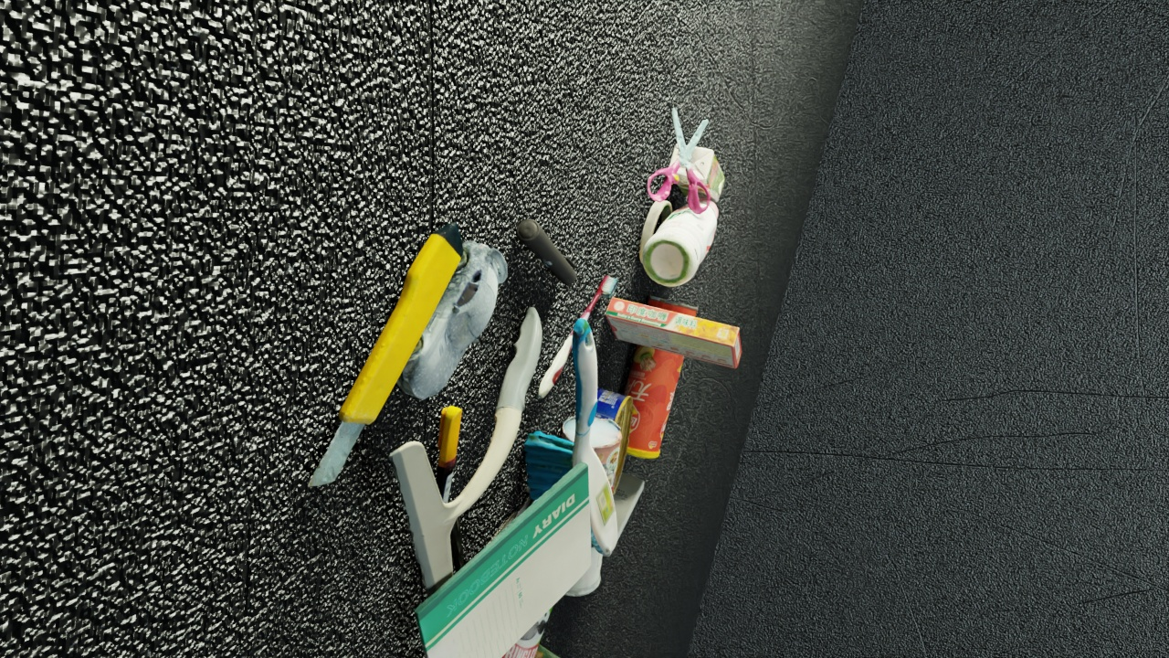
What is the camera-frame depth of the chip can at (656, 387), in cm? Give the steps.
Edge pixels: (673, 303), (633, 456)
Actual span parallel to the image plane ≈ 21.8 cm
Span in the image = √((673 − 633)² + (456 − 303)²) = 158 px
Focal length ≈ 840 px
Depth = focal length × actual span / span in the image = 840 × 21.8 / 158 = 115.9 cm
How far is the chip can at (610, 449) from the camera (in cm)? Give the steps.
Edge pixels: (573, 418), (579, 596)
Actual span parallel to the image plane ≈ 21.0 cm
Span in the image = √((579 − 573)² + (596 − 418)²) = 178 px
Depth = focal length × actual span / span in the image = 840 × 21.0 / 178 = 99.1 cm
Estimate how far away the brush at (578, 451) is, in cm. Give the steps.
Edge pixels: (578, 319), (607, 555)
Actual span parallel to the image plane ≈ 23.4 cm
Span in the image = √((607 − 578)² + (555 − 319)²) = 238 px
Depth = focal length × actual span / span in the image = 840 × 23.4 / 238 = 82.6 cm
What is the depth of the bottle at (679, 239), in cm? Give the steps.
Edge pixels: (668, 201), (668, 287)
Actual span parallel to the image plane ≈ 10.8 cm
Span in the image = 287 − 201 = 86 px
Depth = focal length × actual span / span in the image = 840 × 10.8 / 86 = 105.5 cm
